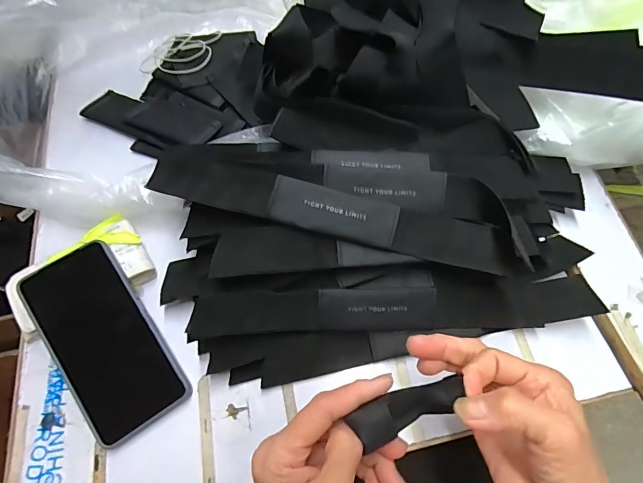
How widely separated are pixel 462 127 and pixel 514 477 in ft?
0.95

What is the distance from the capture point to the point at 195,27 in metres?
0.52

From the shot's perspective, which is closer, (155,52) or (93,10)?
(93,10)

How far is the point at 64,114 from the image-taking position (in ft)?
1.57

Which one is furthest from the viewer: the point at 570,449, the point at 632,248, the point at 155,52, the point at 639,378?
the point at 155,52

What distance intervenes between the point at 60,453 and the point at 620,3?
0.64 meters

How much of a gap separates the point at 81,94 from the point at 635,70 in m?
0.60

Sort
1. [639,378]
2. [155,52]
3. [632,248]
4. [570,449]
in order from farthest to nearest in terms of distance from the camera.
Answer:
[155,52] > [632,248] > [639,378] > [570,449]

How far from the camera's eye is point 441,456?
382 millimetres

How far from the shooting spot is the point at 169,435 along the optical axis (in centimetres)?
33.4

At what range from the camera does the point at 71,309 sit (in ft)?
1.15

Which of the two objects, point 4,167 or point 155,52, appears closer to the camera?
point 4,167

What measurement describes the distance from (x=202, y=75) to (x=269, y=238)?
270 mm

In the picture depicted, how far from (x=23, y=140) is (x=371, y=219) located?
40.9 cm

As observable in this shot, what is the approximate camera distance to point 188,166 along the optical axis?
1.136ft

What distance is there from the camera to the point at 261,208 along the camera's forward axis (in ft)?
1.03

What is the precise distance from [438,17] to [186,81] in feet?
0.97

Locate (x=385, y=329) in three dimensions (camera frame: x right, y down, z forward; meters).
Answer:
(0.057, 0.078, 0.333)

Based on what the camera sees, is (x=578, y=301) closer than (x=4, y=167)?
Yes

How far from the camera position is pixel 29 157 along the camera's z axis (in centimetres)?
44.7

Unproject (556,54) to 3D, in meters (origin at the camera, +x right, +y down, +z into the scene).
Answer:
(0.221, -0.175, 0.340)

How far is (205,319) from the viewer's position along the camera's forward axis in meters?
0.31

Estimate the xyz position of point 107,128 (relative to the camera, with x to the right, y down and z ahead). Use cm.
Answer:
(-24.6, -13.1, 46.0)
